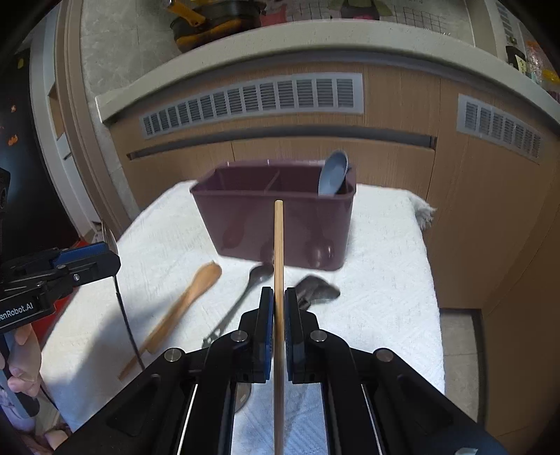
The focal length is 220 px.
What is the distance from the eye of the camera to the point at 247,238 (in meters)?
0.26

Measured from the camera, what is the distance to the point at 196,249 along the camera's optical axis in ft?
1.04

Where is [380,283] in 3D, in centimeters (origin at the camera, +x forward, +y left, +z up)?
(23.0, -12.1, -5.4)

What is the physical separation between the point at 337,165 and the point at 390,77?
0.786ft

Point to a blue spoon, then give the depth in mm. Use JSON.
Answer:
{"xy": [333, 173], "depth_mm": 244}

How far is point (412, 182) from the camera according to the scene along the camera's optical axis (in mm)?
375

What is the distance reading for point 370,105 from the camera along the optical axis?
31.4cm

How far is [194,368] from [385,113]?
43.7cm

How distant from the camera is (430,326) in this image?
175mm

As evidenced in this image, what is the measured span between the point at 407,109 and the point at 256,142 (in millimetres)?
323

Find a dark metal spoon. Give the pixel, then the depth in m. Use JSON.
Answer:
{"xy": [257, 277], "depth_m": 0.261}

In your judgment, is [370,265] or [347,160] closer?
[347,160]

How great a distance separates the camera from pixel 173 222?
0.39 meters

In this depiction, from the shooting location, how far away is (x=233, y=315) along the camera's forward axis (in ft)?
0.74

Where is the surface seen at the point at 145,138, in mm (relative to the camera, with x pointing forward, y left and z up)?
(512, 403, 301)

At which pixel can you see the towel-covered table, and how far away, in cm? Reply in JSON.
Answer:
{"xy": [385, 280], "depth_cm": 23.3}

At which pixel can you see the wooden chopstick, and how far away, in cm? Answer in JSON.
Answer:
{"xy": [278, 245], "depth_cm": 15.0}

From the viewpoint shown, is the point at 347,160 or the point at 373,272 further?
the point at 373,272

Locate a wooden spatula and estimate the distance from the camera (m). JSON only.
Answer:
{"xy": [182, 308], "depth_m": 0.232}

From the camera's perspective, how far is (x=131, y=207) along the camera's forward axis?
69.8 centimetres

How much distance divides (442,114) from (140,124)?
0.76 m

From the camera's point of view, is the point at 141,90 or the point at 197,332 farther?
the point at 141,90
